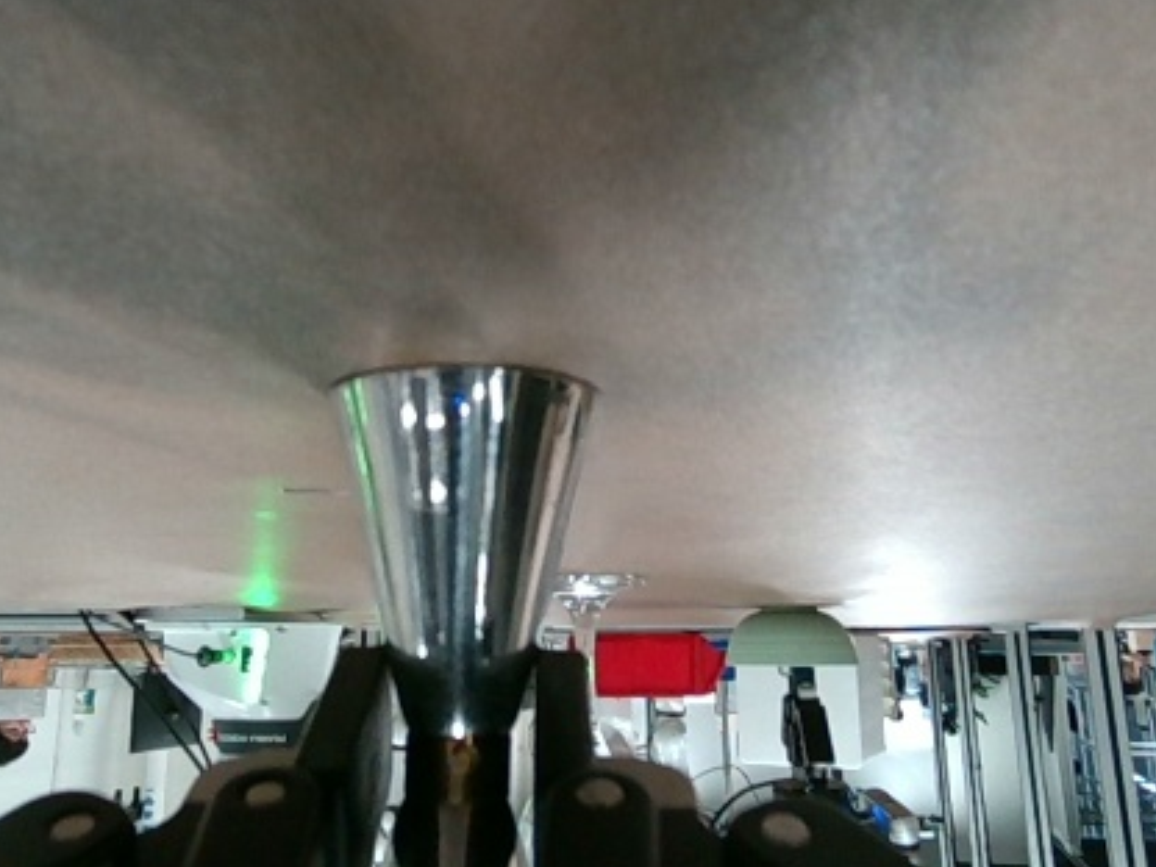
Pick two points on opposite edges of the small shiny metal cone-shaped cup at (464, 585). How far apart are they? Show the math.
True size ≈ 5.1 cm
Edges: (464, 365), (464, 735)
Apparent size = 735 - 365 = 370 px
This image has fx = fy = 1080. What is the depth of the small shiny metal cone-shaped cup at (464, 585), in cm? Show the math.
Distance = focal length * true size / apparent size = 1080 * 5.1 / 370 = 14.9 cm
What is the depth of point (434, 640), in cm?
14.7
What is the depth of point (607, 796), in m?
0.117
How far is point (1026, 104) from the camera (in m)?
0.075
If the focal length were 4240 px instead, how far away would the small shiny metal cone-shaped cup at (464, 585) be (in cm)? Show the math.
Distance = focal length * true size / apparent size = 4240 * 5.1 / 370 = 58.4 cm
